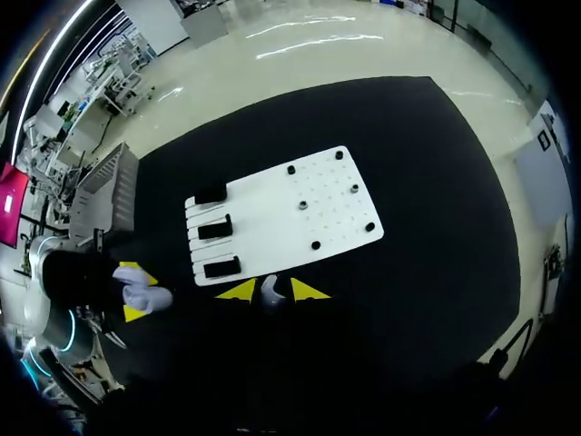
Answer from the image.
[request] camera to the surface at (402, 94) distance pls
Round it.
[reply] That's 31cm.
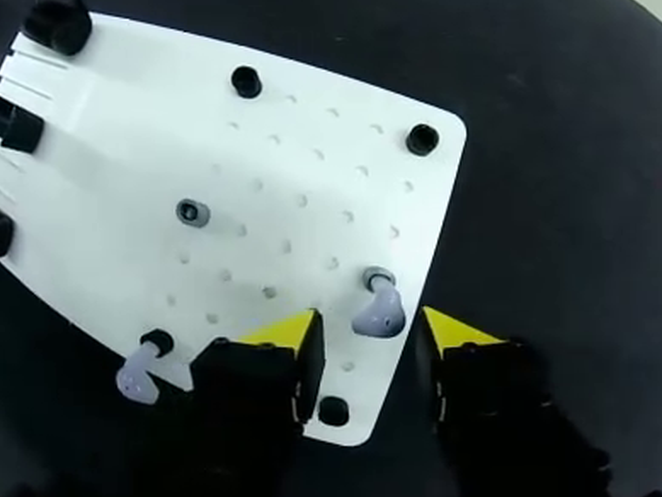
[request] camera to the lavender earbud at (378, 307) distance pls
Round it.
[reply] That's 12cm.
